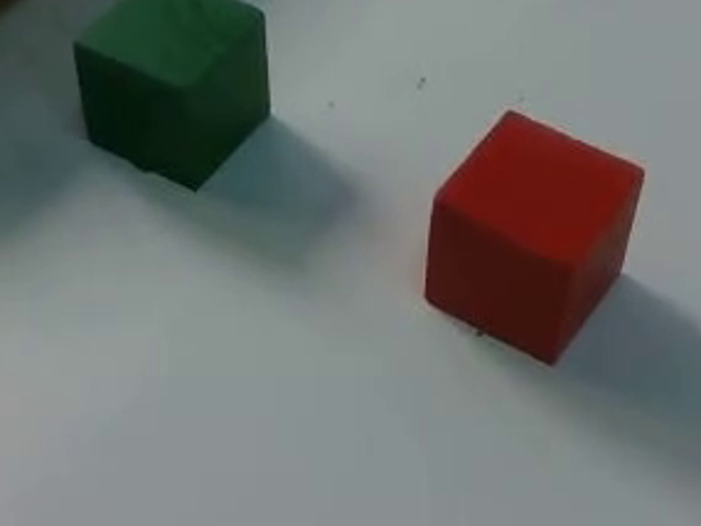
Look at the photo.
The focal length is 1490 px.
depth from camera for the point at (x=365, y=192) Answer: 54 centimeters
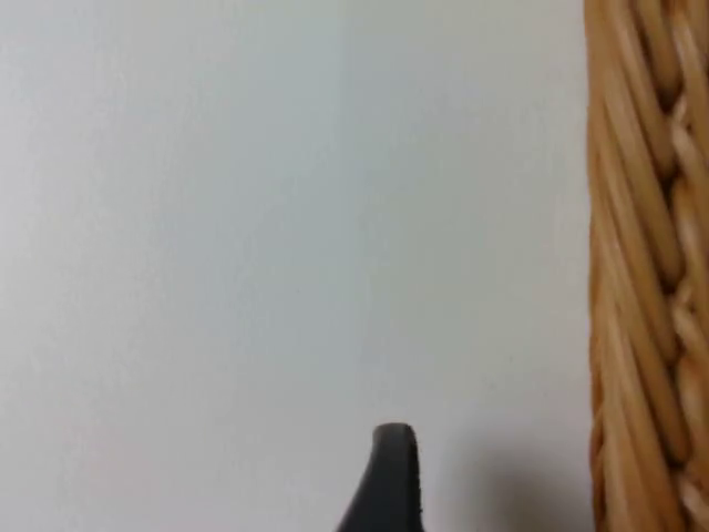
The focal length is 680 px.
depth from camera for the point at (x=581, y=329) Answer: 16 centimeters
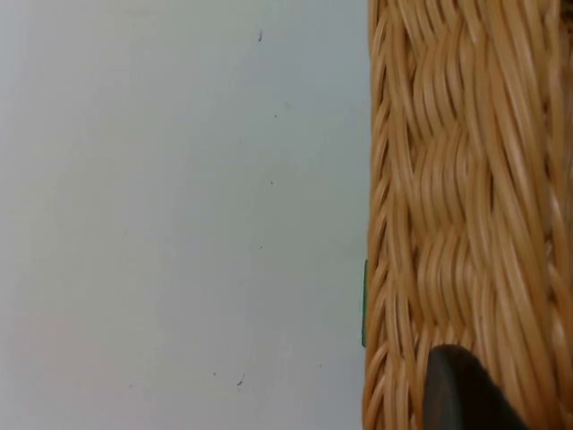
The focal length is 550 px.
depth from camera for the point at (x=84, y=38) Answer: 26 centimeters
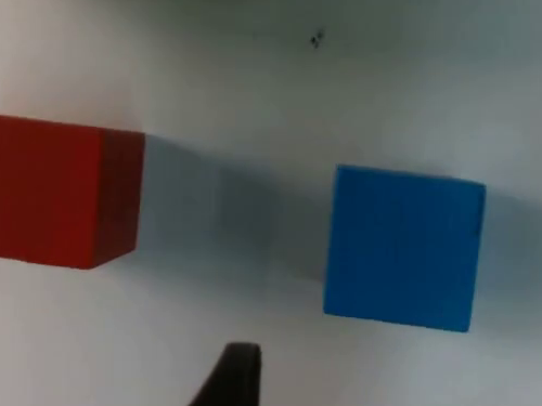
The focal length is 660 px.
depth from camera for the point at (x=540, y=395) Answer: 27 centimeters
